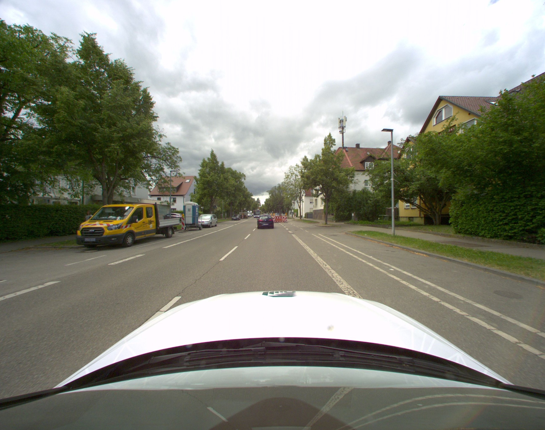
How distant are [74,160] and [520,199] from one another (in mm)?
20443

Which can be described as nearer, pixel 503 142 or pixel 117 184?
pixel 503 142

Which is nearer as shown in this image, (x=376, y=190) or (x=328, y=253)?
(x=328, y=253)

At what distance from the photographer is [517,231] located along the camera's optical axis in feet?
26.3

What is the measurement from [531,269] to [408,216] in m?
21.3

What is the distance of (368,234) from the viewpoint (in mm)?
13044

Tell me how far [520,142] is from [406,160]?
762 cm

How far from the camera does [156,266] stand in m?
6.03

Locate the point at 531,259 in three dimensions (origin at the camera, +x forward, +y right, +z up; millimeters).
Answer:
(5747, 7195, -1264)

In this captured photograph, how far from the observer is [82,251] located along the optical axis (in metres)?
9.01

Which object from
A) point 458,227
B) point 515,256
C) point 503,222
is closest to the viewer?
point 515,256

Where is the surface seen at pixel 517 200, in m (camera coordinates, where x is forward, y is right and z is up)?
(7.93, 9.37, 0.50)

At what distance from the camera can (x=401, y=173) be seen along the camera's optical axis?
53.7 ft

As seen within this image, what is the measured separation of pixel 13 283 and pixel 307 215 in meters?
51.2

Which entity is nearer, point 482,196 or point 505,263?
point 505,263

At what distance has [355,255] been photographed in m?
7.28

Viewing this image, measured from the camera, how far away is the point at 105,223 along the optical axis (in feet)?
30.4

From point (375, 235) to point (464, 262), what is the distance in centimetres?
671

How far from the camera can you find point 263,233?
1610 centimetres

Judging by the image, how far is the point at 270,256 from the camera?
7.43 meters

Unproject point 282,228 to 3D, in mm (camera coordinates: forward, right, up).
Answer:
(20726, 579, -1508)

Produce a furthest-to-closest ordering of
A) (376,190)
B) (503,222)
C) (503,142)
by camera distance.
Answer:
(376,190)
(503,222)
(503,142)

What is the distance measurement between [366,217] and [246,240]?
16.7 metres
